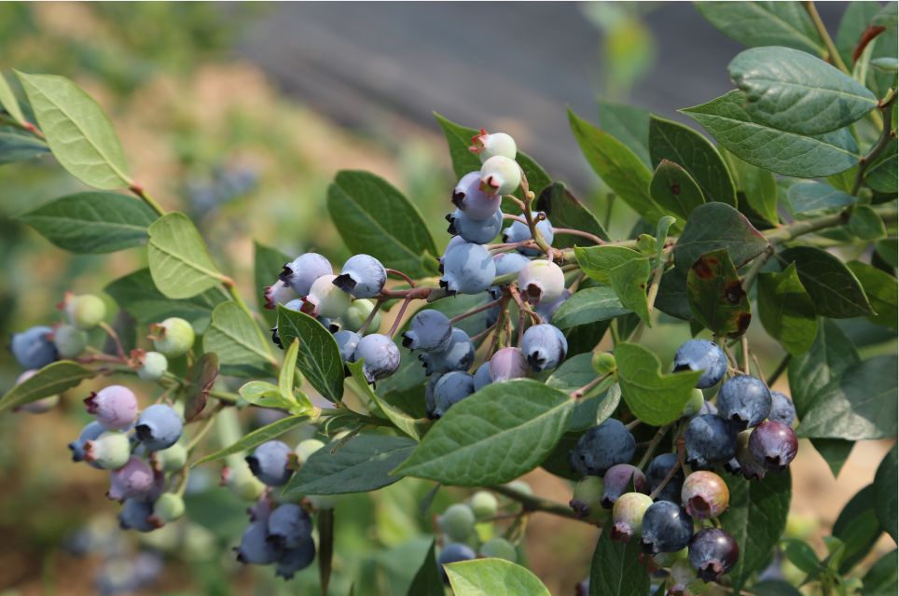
Prompt: Give me the direct distance from the blueberry located at 602,448 to the green leaf located at 492,435.
Response: 4.0 centimetres

Prompt: Give me the direct distance from the berry cluster located at 687,470 to the leaf with brown spot located at 718,295.
Response: 4.5 centimetres

Prompt: Give me the direct distance from the spot at 85,130 to the spot at 883,172.
Response: 23.8 centimetres

Prompt: Give me the direct distance from the spot at 487,215 to the spot at 144,302.
Response: 16.3 centimetres

Prompt: How far from the camera would you say the berry cluster located at 687,470 is?
Response: 34.8 centimetres

